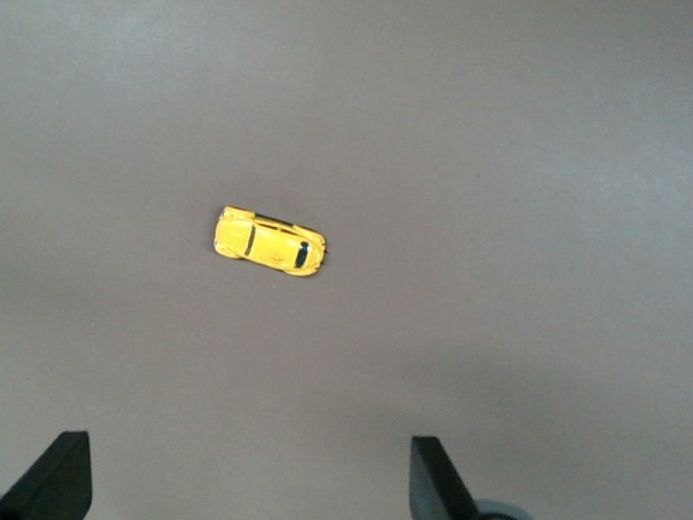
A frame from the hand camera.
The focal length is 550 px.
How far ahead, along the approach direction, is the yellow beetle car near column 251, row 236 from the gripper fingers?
35.7 cm
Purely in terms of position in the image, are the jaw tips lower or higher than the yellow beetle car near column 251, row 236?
lower
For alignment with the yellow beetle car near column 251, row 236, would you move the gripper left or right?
left
